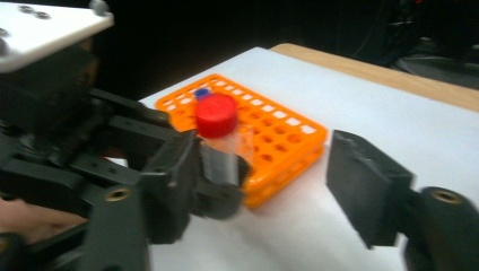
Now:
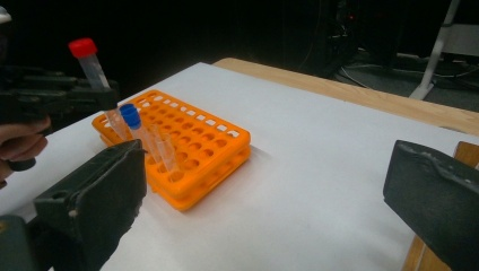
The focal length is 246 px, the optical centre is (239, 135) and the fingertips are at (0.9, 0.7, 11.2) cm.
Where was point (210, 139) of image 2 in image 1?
[282, 133]
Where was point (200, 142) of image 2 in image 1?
[271, 136]
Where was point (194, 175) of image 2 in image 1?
[269, 172]
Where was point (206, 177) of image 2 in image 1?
[280, 175]
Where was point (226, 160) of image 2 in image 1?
[301, 158]
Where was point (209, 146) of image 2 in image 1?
[281, 140]
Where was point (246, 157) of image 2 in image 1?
[319, 156]
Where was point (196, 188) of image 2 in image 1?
[269, 185]
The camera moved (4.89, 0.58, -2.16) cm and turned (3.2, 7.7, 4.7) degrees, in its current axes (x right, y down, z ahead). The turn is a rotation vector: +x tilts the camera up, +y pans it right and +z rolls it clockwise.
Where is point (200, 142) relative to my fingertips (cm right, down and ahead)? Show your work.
Match in image 1: (271, 136)
Lens distortion: small
Without the rotation = (271, 136) rotated by (-3.2, -7.7, -4.7) degrees = (238, 148)
Parallax in x = 238 - 200 = 38 px
Pixels from centre = 238 - 239 = -1 px
Depth = (focal length * move right - pixels from centre * move ahead) / parallax = (246 * 4.89 - (-1) * (-2.16)) / 38 = (1202.94 - 2.16) / 38 = 1200.78 / 38 = 31.6 cm
Right of the camera = (x - centre x) * depth / focal length = (200 - 239) * 31.6 / 246 = -5.0 cm
Down from the camera = (y - centre y) * depth / focal length = (142 - 135) * 31.6 / 246 = 0.9 cm
Offset = (right, down, depth) - fingertips = (-5.0, 0.9, 31.6) - (0.9, 0.7, 11.2) = (-5.9, 0.2, 20.4) cm
Between the fingers? no
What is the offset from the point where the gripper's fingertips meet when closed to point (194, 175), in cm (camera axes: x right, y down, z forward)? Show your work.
Match in image 1: (269, 172)
Lens distortion: small
Without the rotation = (269, 172) rotated by (-3.2, -7.7, -4.7) degrees = (239, 185)
Parallax in x = 239 - 194 = 45 px
Pixels from centre = 239 - 239 = 0 px
Depth = (focal length * move right - pixels from centre * move ahead) / parallax = (246 * 4.89 - 0 * (-2.16)) / 45 = (1202.94 - 0) / 45 = 1202.94 / 45 = 26.7 cm
Right of the camera = (x - centre x) * depth / focal length = (194 - 239) * 26.7 / 246 = -4.9 cm
Down from the camera = (y - centre y) * depth / focal length = (175 - 135) * 26.7 / 246 = 4.3 cm
Offset = (right, down, depth) - fingertips = (-4.9, 4.3, 26.7) - (0.9, 0.7, 11.2) = (-5.8, 3.6, 15.5) cm
Between the fingers? no
